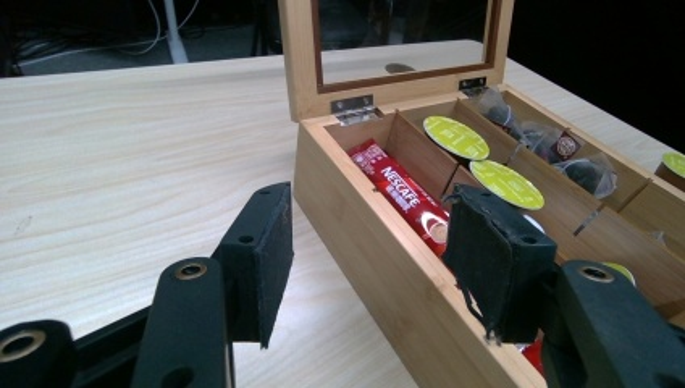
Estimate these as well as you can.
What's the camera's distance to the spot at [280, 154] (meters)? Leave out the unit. 0.332
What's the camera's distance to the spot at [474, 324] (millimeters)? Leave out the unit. 150
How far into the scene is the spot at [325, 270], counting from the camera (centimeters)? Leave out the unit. 24.7
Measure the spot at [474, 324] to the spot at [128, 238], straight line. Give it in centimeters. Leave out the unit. 22.5
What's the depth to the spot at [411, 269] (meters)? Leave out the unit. 0.176
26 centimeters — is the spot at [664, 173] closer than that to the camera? no
